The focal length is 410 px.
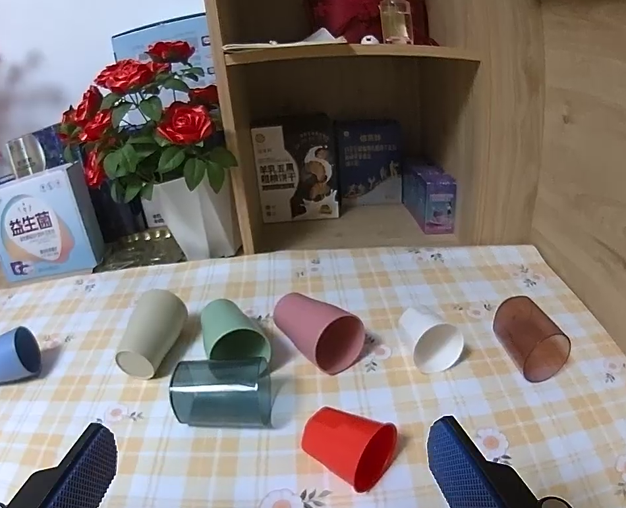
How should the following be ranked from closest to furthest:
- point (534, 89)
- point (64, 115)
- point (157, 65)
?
point (157, 65) → point (534, 89) → point (64, 115)

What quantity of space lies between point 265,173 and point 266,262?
10.01 inches

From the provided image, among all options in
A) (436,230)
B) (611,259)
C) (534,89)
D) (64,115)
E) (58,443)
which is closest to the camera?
(58,443)

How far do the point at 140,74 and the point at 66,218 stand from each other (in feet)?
1.34

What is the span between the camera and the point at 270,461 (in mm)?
343

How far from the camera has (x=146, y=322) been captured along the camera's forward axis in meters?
0.46

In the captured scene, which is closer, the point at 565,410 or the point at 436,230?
the point at 565,410

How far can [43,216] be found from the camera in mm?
742

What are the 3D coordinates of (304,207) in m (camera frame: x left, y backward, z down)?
(0.017, -0.913, -0.105)

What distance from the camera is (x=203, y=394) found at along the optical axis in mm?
357

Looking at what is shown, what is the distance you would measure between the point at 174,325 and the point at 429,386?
31.7cm

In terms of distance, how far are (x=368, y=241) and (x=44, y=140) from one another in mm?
766

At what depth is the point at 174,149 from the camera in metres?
0.60

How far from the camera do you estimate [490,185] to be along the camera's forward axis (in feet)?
2.24

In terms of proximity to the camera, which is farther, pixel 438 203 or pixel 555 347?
pixel 438 203

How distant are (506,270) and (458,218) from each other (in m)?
0.18

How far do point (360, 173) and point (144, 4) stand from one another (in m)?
0.69

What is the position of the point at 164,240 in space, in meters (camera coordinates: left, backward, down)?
(0.339, -0.894, -0.037)

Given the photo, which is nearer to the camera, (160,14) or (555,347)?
(555,347)

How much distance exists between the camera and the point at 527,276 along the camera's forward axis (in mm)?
626

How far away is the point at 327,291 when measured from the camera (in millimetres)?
609

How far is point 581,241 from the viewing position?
556 mm

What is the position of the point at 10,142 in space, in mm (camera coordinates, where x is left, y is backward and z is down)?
(712, -762, -307)
